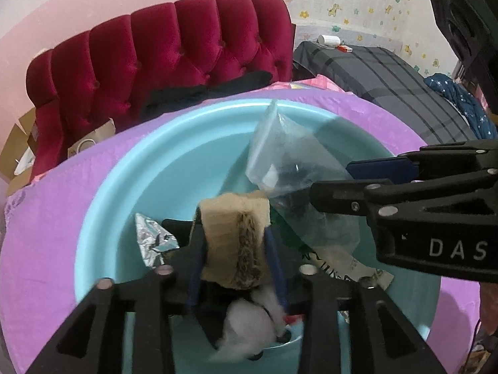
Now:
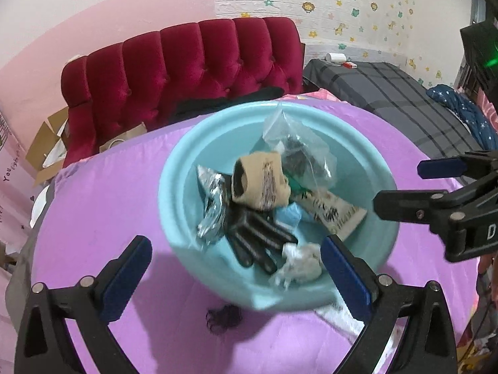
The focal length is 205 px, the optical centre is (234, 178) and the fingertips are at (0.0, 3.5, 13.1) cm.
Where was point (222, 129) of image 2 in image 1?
[185, 146]
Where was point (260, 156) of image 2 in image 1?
[234, 199]
